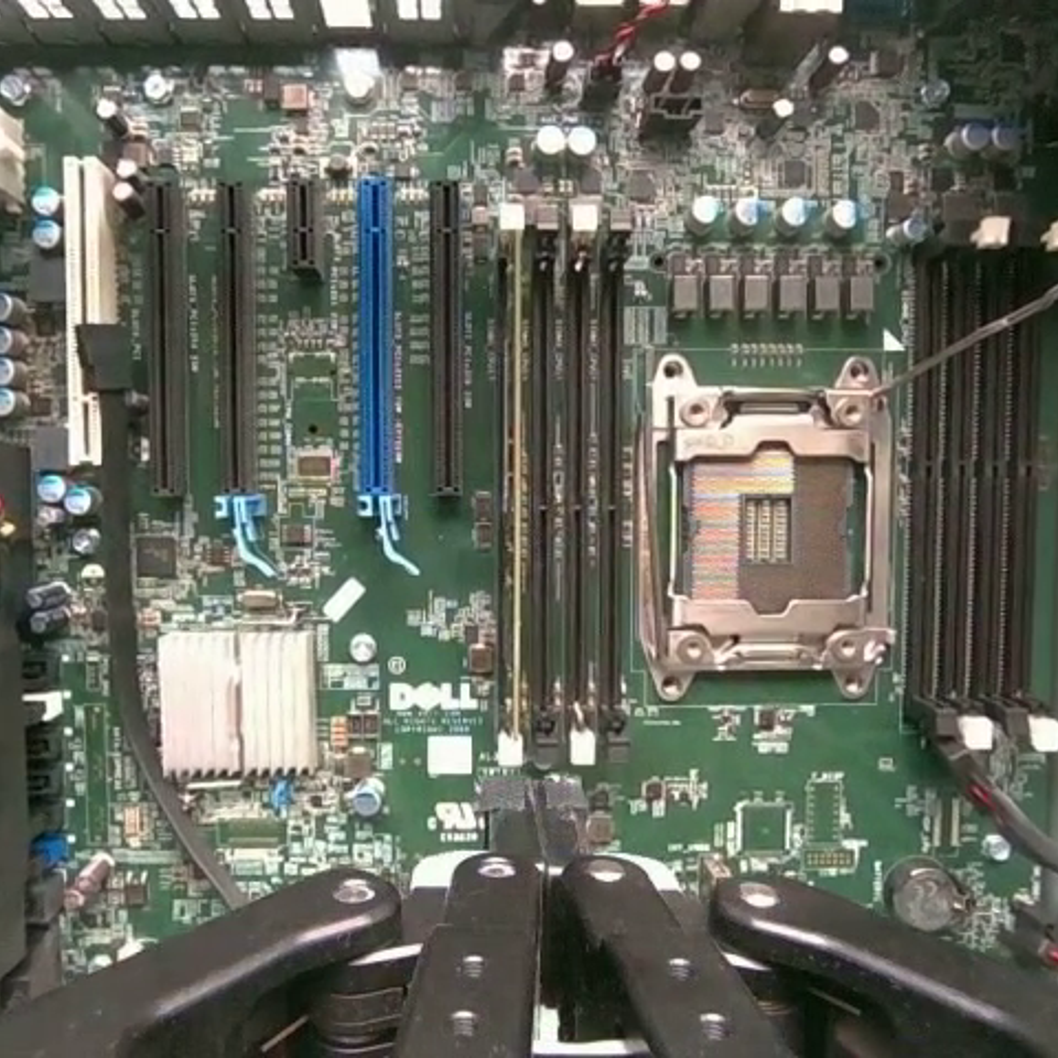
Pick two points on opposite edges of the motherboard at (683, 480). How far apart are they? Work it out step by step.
Physical size ~ 30.3 cm
Edges: (38, 499), (1052, 470)
Size in the image = sqrt((1052 - 38)**2 + (499 - 470)**2) = 1014 px
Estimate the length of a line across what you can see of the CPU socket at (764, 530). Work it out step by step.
Physical size ~ 8.4 cm
Edges: (764, 389), (764, 671)
Size in the image = 671 - 389 = 282 px
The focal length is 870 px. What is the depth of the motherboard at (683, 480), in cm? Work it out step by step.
Distance from the camera = focal length * physical size / size in the image = 870 * 30.3 / 1014 = 26.0 cm
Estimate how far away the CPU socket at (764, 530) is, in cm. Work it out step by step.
Distance from the camera = focal length * physical size / size in the image = 870 * 8.4 / 282 = 25.9 cm
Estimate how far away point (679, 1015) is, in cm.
7.6
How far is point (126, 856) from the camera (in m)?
0.265
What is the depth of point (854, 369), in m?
0.259
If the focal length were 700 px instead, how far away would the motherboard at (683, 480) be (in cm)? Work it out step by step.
Distance from the camera = focal length * physical size / size in the image = 700 * 30.3 / 1014 = 20.9 cm
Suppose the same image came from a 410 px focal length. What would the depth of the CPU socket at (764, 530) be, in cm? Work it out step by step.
Distance from the camera = focal length * physical size / size in the image = 410 * 8.4 / 282 = 12.2 cm
